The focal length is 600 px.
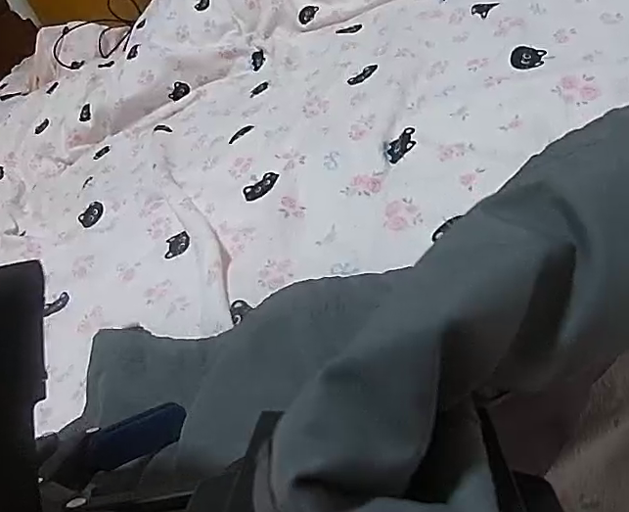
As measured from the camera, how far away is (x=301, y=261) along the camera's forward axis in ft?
1.225

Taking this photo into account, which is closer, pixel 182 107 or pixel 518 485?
pixel 518 485

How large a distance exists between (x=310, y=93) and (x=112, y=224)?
0.239 m

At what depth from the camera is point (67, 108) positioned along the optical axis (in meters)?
0.918

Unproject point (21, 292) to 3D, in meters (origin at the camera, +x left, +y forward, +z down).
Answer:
(0.081, 0.152, 0.009)

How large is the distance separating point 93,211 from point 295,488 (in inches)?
24.41

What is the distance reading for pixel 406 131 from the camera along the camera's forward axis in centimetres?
42.2

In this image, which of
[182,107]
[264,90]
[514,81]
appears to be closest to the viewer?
[514,81]

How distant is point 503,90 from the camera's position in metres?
0.398

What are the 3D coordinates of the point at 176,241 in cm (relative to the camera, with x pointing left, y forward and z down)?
(11.5, 49.2, -1.2)

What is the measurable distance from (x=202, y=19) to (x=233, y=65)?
3.81 inches

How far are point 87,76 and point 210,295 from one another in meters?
0.729

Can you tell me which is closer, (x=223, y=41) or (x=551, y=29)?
(x=551, y=29)

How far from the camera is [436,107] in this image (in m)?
0.425

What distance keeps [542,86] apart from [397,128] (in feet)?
0.363

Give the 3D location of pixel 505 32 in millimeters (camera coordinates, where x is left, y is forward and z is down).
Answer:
(-156, 459, -188)

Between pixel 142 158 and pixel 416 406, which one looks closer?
pixel 416 406

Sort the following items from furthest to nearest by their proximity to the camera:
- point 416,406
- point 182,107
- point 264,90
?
point 182,107, point 264,90, point 416,406

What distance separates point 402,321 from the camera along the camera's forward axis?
0.304ft

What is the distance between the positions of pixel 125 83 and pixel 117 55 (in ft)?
0.642

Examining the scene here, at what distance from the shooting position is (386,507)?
3.08 inches

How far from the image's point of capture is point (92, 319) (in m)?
0.460

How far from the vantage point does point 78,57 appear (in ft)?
4.134
